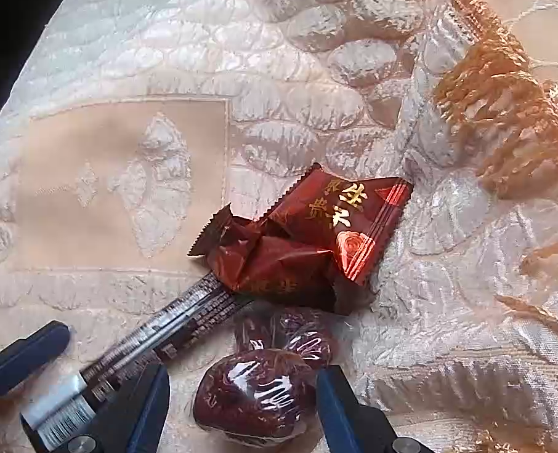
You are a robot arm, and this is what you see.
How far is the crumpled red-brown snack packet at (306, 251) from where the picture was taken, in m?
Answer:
About 0.158 m
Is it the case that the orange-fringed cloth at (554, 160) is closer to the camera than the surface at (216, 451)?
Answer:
Yes
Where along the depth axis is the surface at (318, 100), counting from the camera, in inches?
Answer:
About 8.2 in
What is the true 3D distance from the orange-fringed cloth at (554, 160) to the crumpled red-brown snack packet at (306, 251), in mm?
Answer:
About 104 mm
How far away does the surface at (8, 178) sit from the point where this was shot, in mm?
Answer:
About 199 mm
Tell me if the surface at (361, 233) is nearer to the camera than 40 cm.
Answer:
Yes
